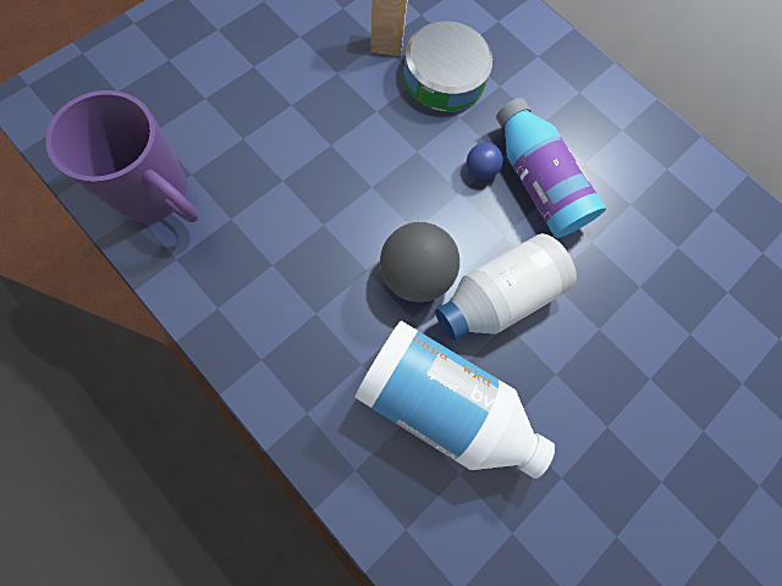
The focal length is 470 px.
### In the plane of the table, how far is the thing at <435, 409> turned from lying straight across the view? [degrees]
31

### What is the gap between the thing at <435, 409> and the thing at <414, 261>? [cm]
2.1

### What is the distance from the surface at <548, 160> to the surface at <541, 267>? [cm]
10.4

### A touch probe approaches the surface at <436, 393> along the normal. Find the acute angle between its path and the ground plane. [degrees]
83

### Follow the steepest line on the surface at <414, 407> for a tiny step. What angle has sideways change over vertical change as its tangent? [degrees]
55

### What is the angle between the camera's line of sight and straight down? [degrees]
16

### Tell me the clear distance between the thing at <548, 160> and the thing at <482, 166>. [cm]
0.6

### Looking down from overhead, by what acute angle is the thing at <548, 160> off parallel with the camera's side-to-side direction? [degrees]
65

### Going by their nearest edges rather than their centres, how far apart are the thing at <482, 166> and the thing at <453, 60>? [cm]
5.1

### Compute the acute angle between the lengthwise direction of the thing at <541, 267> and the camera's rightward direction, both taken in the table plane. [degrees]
30

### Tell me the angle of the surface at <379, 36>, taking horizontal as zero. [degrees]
90

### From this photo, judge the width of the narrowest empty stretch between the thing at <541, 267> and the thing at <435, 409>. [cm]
1.2

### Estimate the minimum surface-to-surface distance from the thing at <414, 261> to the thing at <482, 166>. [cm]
7.7

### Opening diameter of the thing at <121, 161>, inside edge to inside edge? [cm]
7.0

